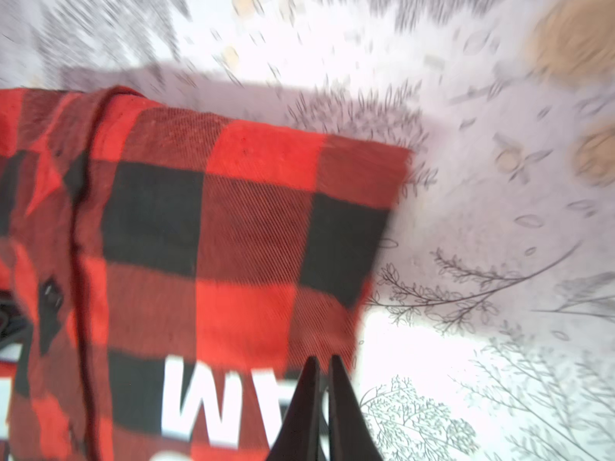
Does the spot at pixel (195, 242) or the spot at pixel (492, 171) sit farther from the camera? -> spot at pixel (195, 242)
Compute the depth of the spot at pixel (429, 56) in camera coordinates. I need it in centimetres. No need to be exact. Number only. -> 10
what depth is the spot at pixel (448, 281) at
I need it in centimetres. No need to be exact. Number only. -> 11
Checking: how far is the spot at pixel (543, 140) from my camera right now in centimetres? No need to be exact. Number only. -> 9
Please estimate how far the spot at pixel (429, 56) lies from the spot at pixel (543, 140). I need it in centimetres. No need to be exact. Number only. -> 5
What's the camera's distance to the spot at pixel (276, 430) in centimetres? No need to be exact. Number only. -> 13
